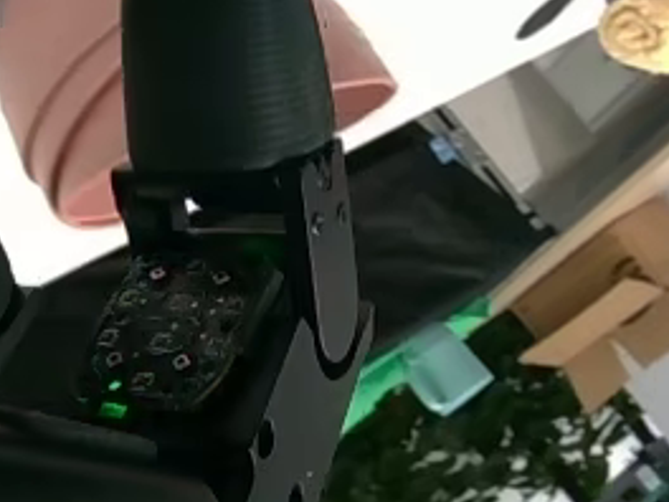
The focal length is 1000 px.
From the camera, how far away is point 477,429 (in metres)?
3.849

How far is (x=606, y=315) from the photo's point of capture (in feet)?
7.203

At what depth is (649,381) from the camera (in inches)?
94.41

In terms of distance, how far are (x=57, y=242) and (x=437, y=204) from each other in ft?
2.524

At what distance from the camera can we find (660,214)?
2220mm

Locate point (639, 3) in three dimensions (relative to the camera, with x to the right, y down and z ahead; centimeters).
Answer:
(20.9, -17.0, 70.4)

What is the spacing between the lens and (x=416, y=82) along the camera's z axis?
74.6 centimetres

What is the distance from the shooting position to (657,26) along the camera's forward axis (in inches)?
27.63

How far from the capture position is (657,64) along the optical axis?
723mm

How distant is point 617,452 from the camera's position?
3.867m

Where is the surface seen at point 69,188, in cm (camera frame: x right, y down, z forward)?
(-8.6, -2.0, 31.9)

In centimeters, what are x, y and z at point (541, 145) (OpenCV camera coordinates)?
(43.0, -22.2, 214.9)

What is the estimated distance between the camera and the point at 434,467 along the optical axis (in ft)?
12.525
